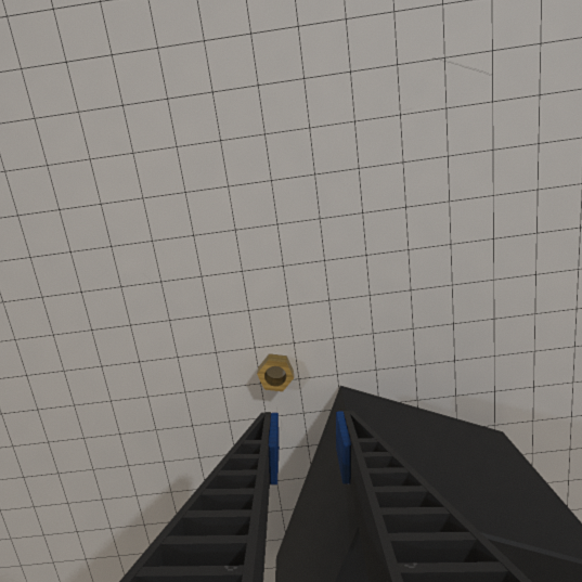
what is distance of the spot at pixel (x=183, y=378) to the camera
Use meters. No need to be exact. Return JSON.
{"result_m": 0.16}

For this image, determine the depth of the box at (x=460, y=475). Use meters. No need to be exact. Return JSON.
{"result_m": 0.13}

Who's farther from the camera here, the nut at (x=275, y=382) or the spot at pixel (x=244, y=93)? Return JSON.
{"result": "nut at (x=275, y=382)"}

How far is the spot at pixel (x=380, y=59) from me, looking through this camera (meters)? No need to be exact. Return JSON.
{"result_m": 0.13}

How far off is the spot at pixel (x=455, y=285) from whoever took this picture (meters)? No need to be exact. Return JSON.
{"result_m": 0.15}

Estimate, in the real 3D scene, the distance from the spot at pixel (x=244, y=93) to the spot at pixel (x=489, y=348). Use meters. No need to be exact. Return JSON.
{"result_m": 0.14}

